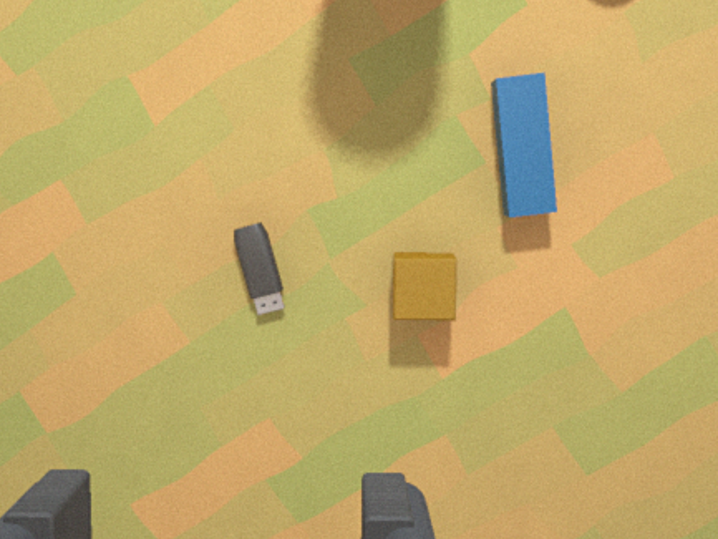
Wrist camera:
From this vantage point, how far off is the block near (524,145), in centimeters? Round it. It's roughly 41 centimeters from the lens.
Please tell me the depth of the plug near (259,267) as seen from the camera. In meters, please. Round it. About 0.44 meters from the camera.
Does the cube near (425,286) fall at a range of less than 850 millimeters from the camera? Yep
